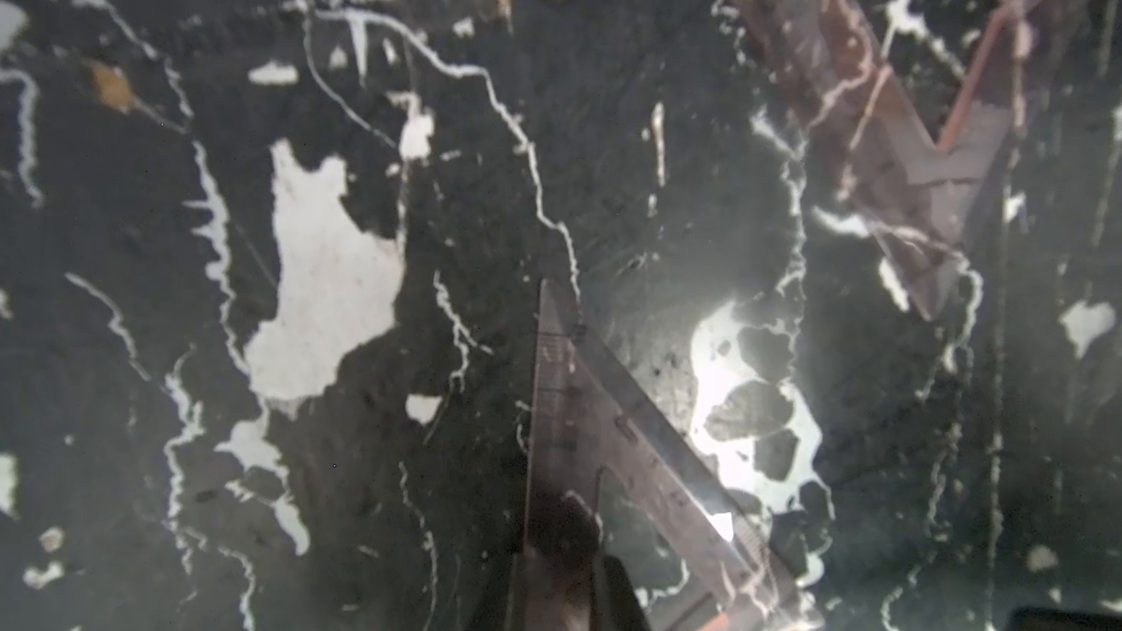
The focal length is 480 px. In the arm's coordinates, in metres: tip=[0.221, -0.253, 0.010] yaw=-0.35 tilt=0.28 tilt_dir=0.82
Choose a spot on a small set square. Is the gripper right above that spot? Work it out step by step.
Small set square: pixel (635, 456)
Where the gripper would land: (560, 575)
Error right in the image ≈ 0.015 m
Error up in the image ≈ 0.024 m
Image right, in the arm's axes = (cos(yaw), sin(yaw)) = (cos(-0.35), sin(-0.35)) = (0.939, -0.343)
Image up, in the arm's axes = (-sin(yaw), cos(yaw)) = (0.343, 0.939)
Move = error right × image right + error up × image up = 0.015 × (0.939, -0.343) + 0.024 × (0.343, 0.939) = (0.022, 0.017) m
Target = tip + move = (0.221, -0.253) + (0.022, 0.017) = (0.243, -0.236) m
Length of the move = √(0.022² + 0.017²) = 0.028 m
Lined up (within 0.02 m)? 0.028 ≥ 0.02, so no
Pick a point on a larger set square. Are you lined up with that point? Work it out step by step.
Larger set square: pixel (821, 71)
Where the gripper would land: (560, 575)
Error right in the image ≈ 0.045 m
Error up in the image ≈ 0.089 m
Image right, in the arm's axes = (cos(yaw), sin(yaw)) = (cos(-0.35), sin(-0.35)) = (0.939, -0.343)
Image up, in the arm's axes = (-sin(yaw), cos(yaw)) = (0.343, 0.939)
Move = error right × image right + error up × image up = 0.045 × (0.939, -0.343) + 0.089 × (0.343, 0.939) = (0.073, 0.068) m
Target = tip + move = (0.221, -0.253) + (0.073, 0.068) = (0.294, -0.185) m
Length of the move = √(0.073² + 0.068²) = 0.100 m
Lined up (within 0.02 m)? 0.100 ≥ 0.02, so no
